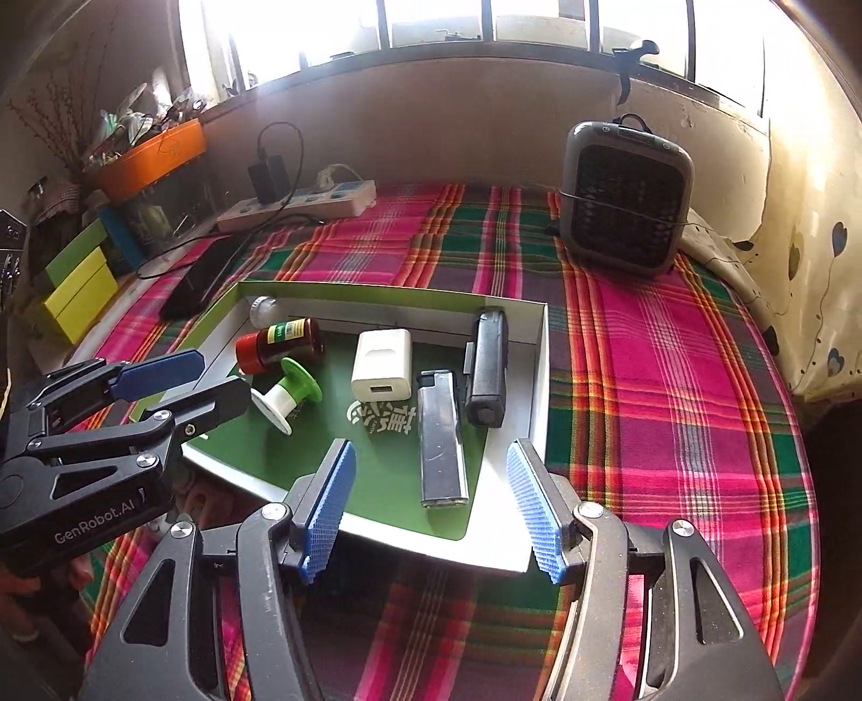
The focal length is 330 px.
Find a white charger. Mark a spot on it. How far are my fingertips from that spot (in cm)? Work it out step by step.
Where the fingertips would meet: at (431, 453), depth ≈ 12.9 cm
White charger: at (384, 354), depth ≈ 18.8 cm
Ahead = object depth - fingertip depth = 18.8 - 12.9 = 5.9 cm
Right of the fingertips ≈ -2.6 cm
Down from the fingertips ≈ -4.1 cm
Total distance = sqrt(ahead^2 + right^2 + down^2) = sqrt(5.9^2 + (-2.6)^2 + (-4.1)^2) = 7.6 cm
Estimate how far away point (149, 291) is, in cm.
34.1
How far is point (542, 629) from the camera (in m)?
0.104
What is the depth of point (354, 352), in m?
0.218
